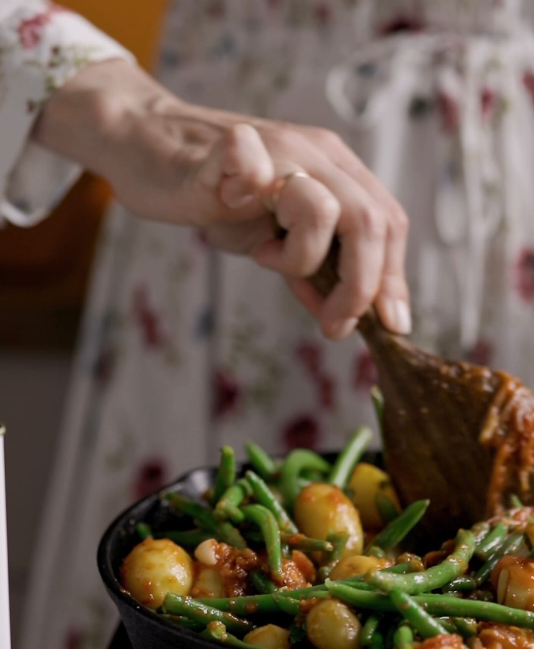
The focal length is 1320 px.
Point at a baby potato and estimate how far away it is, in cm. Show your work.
Location: (156, 571)
Opposite edges: (121, 582), (192, 561)
Size in pixels = √((192 − 121)² + (582 − 561)²) = 74 px
Real size ≈ 2.8 cm
Depth = focal length × real size ÷ size in pixels = 1320 × 2.8 ÷ 74 = 49.9 cm
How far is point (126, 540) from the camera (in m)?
0.52
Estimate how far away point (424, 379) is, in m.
0.56
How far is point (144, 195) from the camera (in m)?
0.64
